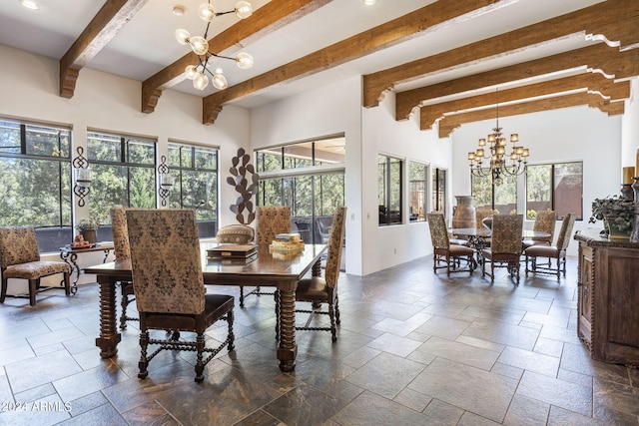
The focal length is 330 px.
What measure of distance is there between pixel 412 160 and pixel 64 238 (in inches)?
262

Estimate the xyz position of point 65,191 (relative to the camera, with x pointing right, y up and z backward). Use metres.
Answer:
(-3.96, 0.34, -5.19)

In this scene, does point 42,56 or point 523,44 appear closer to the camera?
point 523,44

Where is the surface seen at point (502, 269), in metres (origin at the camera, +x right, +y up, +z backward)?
(3.48, -1.08, -6.32)

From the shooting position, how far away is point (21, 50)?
4656 mm

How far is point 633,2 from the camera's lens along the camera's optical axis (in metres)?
3.46

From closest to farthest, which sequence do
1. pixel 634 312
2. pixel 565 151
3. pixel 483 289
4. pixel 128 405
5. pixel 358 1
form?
1. pixel 128 405
2. pixel 634 312
3. pixel 358 1
4. pixel 483 289
5. pixel 565 151

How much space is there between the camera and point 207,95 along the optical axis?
6594 millimetres

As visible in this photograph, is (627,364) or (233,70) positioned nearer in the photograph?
(627,364)

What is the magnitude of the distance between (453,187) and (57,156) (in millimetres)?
8749

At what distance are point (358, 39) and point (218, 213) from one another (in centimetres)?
449

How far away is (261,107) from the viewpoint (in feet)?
24.2

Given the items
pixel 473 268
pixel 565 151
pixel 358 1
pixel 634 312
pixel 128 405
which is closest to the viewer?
pixel 128 405

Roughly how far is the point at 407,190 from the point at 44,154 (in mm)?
6447

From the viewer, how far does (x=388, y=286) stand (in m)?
5.01

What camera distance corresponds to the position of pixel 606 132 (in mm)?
7121

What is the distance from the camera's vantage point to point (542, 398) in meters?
2.11

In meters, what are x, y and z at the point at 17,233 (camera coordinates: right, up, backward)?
(-4.05, -0.28, -4.46)

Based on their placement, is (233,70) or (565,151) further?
(565,151)

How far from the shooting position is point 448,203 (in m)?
9.01

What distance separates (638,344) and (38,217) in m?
7.12

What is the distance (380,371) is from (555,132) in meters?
7.88

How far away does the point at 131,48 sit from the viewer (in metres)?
4.62
